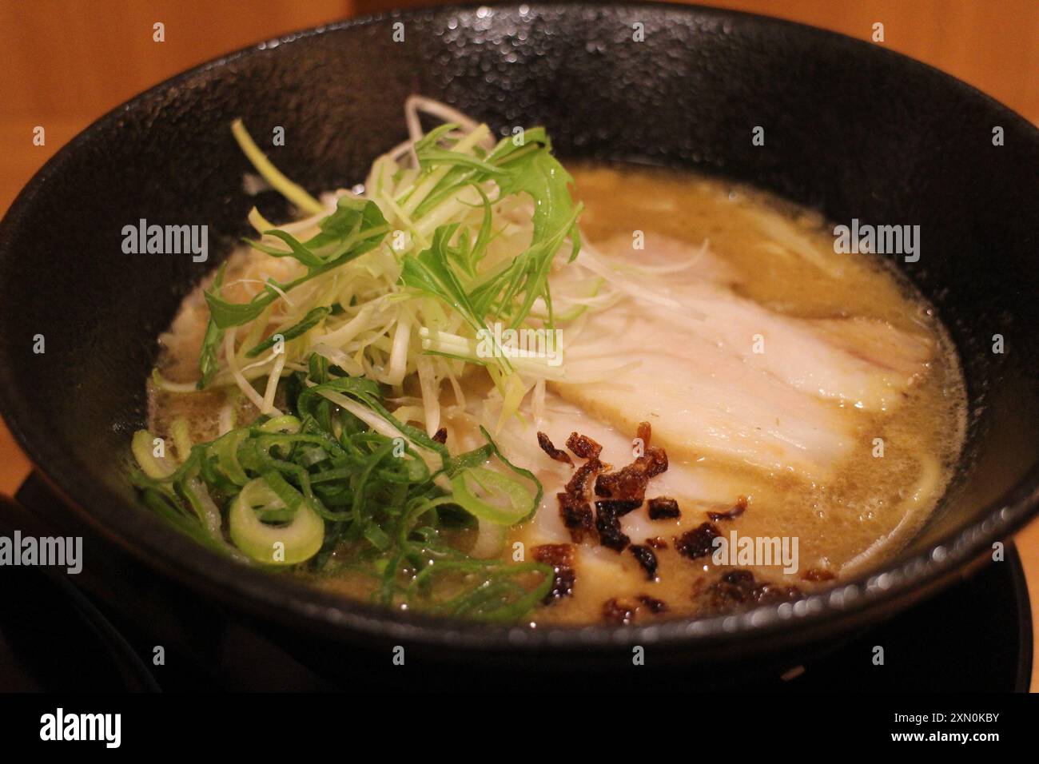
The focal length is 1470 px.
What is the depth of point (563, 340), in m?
0.294
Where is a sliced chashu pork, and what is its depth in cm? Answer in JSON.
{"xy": [740, 372], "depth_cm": 29.5}
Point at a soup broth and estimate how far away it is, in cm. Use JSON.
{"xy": [698, 397], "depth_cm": 28.8}
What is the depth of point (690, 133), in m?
0.366
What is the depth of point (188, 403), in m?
0.299
